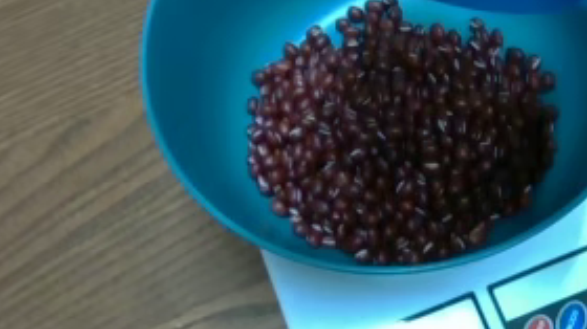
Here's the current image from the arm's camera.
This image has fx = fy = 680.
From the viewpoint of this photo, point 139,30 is 37.4 cm away.
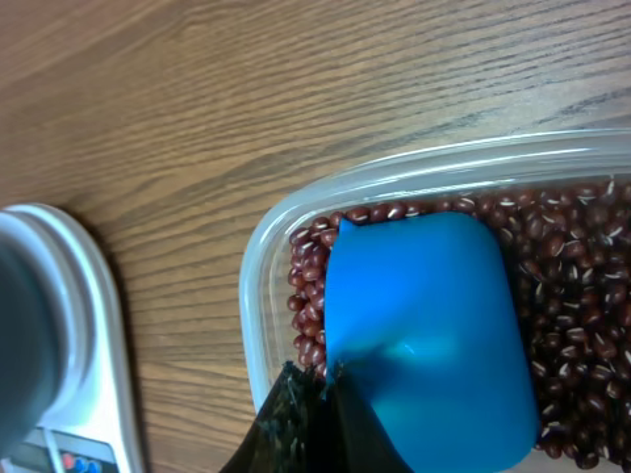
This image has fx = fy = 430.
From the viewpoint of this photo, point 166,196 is 26.7 cm away.
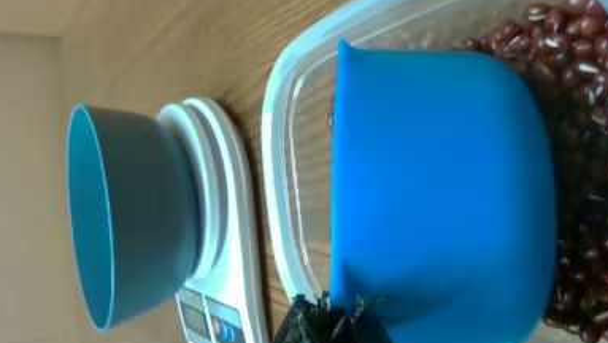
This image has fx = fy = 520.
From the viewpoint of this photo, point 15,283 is 108.8 cm away.
